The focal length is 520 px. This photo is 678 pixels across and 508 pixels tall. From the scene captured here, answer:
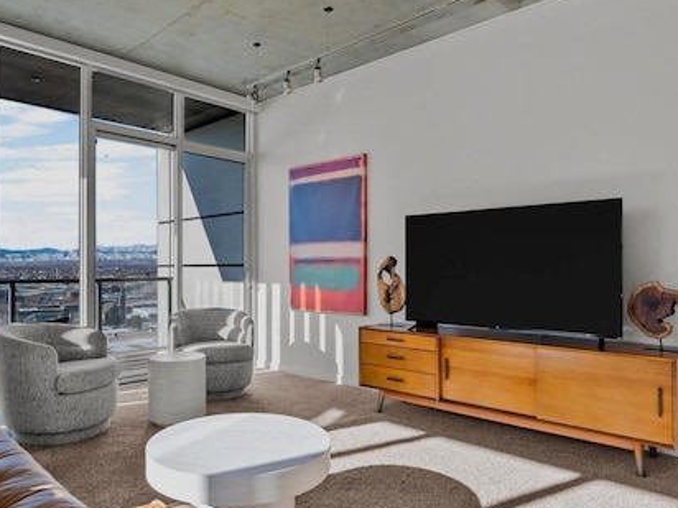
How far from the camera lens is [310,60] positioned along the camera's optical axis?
16.1ft

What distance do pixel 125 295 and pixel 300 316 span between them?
5.99ft

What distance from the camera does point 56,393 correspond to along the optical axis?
3265mm

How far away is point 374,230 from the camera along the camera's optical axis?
16.2 ft

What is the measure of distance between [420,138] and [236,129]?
8.04ft

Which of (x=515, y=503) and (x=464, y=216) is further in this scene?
(x=464, y=216)

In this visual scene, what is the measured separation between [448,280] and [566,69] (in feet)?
5.69

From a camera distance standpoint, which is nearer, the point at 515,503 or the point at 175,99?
the point at 515,503

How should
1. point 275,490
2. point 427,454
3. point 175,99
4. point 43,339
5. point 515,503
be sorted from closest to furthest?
point 275,490, point 515,503, point 427,454, point 43,339, point 175,99

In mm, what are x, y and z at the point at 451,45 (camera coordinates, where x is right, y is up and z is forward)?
(947, 1768, 4435)

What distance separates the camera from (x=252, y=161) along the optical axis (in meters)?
6.11

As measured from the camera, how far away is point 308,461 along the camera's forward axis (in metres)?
2.02

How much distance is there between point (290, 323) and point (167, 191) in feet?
6.28

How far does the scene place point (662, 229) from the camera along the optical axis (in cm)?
336

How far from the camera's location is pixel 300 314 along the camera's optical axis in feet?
18.3

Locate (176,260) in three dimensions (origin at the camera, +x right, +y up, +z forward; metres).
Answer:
(-1.69, -0.07, 5.34)

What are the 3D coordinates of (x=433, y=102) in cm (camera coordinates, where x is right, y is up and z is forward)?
(82, 132, 456)

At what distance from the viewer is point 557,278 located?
11.5 feet

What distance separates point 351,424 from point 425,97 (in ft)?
9.31

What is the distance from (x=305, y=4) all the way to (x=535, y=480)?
11.7 ft

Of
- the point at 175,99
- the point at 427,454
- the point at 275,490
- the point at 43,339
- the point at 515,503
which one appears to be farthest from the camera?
the point at 175,99

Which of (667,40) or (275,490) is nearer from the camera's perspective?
(275,490)

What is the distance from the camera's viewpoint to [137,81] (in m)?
5.05
